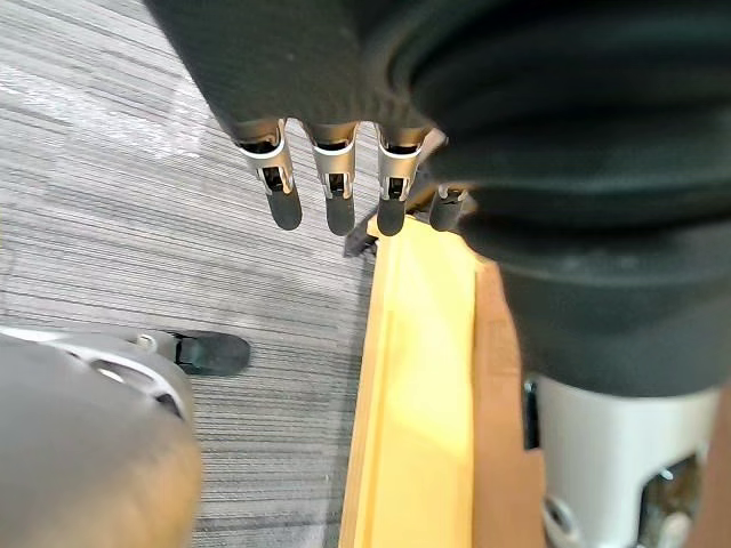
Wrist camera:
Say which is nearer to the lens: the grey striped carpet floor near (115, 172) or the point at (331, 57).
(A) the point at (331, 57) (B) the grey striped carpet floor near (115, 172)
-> A
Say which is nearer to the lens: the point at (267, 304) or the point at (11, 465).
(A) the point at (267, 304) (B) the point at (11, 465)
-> B
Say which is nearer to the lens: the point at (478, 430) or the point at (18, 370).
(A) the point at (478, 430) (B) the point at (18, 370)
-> B
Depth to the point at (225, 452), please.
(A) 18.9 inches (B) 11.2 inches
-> A
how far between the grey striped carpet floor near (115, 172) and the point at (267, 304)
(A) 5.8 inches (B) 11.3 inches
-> B
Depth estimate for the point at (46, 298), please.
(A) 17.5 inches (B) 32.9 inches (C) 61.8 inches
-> A
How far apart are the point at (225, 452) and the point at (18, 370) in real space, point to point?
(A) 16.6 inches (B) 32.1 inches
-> A
